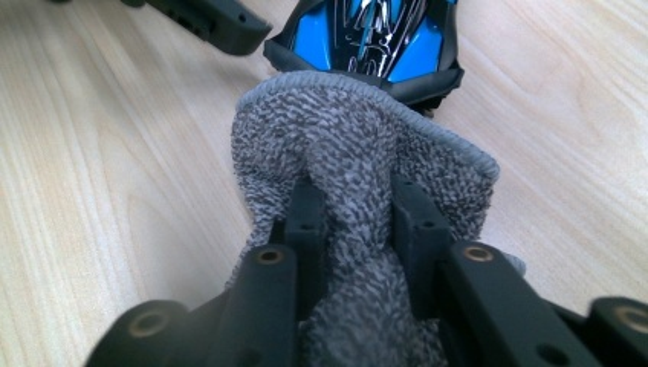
shallower of pixel column 155, row 269 and pixel column 303, row 127 = Pixel column 303, row 127
depth of pixel column 237, row 89 = 15.1 centimeters
pixel column 204, row 272 or pixel column 396, row 155 farther away = Pixel column 204, row 272
